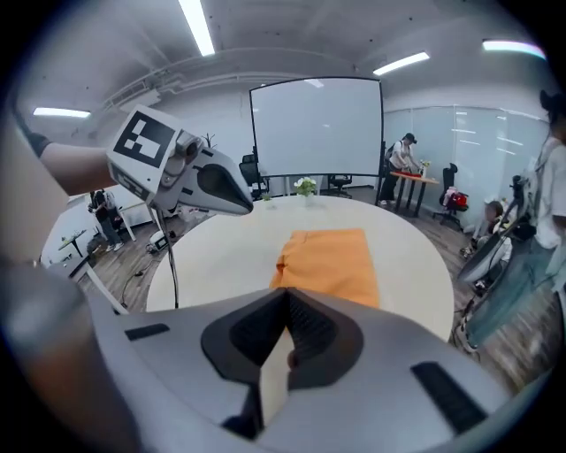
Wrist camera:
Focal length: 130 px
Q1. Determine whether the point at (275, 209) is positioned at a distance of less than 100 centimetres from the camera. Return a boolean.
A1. True

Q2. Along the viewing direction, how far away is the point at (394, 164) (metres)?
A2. 2.137 metres

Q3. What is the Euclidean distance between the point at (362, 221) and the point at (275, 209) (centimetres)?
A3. 38.0 centimetres

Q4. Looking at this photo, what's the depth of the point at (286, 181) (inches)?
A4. 115.9 inches

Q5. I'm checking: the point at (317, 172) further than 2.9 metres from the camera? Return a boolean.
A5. False

